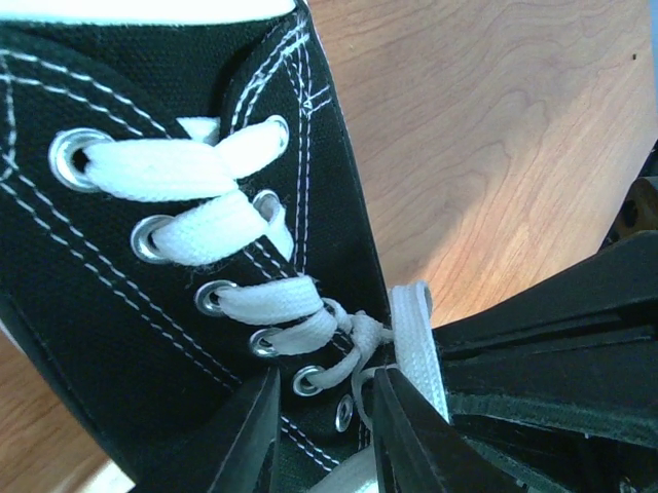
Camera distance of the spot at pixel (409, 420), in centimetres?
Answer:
6.6 cm
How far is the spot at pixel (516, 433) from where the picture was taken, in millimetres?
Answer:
106 mm
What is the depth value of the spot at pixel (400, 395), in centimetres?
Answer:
7.5 cm
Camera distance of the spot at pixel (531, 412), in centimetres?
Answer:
8.0 cm
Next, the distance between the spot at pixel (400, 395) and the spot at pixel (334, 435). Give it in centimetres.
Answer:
3.6 cm
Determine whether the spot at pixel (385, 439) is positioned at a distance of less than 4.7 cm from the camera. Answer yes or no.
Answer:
no
